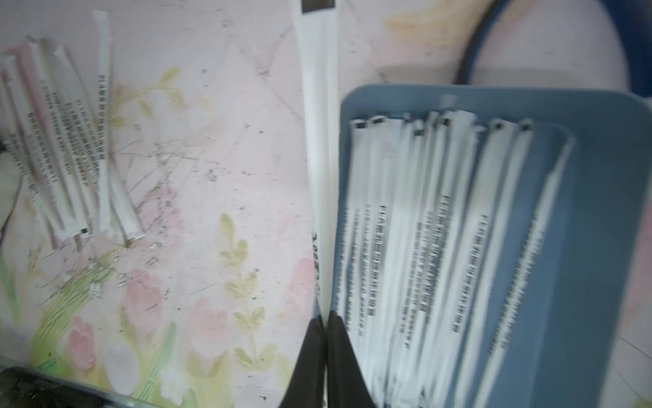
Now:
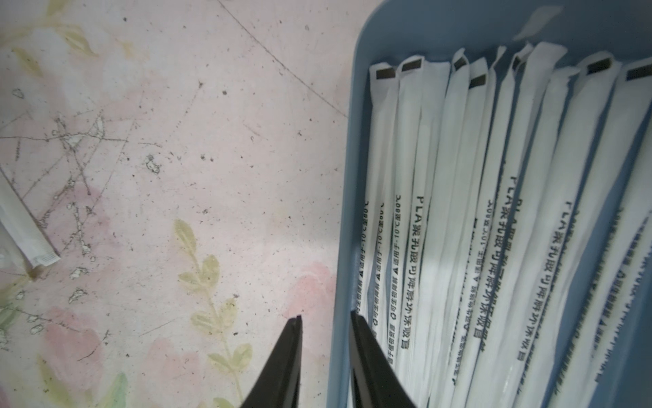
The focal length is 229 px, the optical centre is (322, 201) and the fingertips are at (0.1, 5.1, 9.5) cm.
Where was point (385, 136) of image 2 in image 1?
[360, 165]
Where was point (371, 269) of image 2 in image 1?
[349, 255]
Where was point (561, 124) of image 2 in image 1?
[476, 162]
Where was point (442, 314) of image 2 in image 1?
[397, 292]
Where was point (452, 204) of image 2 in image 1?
[403, 212]
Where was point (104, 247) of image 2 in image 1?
[174, 229]
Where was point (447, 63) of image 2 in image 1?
[401, 119]
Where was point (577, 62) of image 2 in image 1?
[487, 122]
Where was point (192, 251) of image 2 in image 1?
[231, 235]
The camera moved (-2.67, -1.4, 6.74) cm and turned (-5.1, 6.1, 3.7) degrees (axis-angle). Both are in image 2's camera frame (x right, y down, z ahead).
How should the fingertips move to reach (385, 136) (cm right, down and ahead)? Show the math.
In image 1: (360, 165)
Lens distortion: small
Without the rotation = (360, 165) rotated by (5.1, -6.1, -3.7) degrees = (333, 143)
Parallax in x = 333 - 385 = -52 px
Pixels from centre = 333 - 322 = 11 px
Depth = (focal length · move right - pixels from centre · move ahead) / parallax = (229 · (-2.67) - 11 · 6.74) / (-52) = (-611.43 - 74.14) / (-52) = -685.57 / (-52) = 13.2 cm
Right of the camera ≈ 3.6 cm
Down from the camera ≈ -3.5 cm
Offset = (right, down, depth) - fingertips = (3.6, -3.5, 13.2) - (0.1, 5.1, 9.5) = (3.5, -8.6, 3.7) cm
Is that point where the fingertips would close? no
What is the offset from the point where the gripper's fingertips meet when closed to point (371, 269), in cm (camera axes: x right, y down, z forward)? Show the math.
In image 1: (349, 255)
Lens distortion: small
Without the rotation = (349, 255) rotated by (5.1, -6.1, -3.7) degrees = (327, 233)
Parallax in x = 327 - 371 = -44 px
Pixels from centre = 327 - 322 = 5 px
Depth = (focal length · move right - pixels from centre · move ahead) / parallax = (229 · (-2.67) - 5 · 6.74) / (-44) = (-611.43 - 33.7) / (-44) = -645.13 / (-44) = 14.7 cm
Right of the camera ≈ 3.1 cm
Down from the camera ≈ 4.1 cm
Offset = (right, down, depth) - fingertips = (3.1, 4.1, 14.7) - (0.1, 5.1, 9.5) = (3.0, -1.0, 5.2) cm
Is that point where the fingertips would close? no
